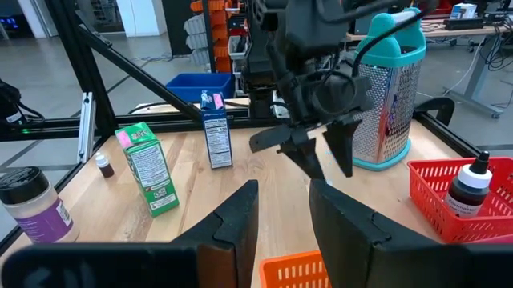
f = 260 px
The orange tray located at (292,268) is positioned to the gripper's right.
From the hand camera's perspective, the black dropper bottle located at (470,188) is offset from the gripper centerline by 9.1 cm down.
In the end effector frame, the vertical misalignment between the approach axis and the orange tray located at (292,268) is 14.7 cm down.
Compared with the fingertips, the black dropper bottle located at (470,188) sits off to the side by 22.7 cm right.
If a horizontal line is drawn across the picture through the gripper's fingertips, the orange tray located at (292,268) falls below it.
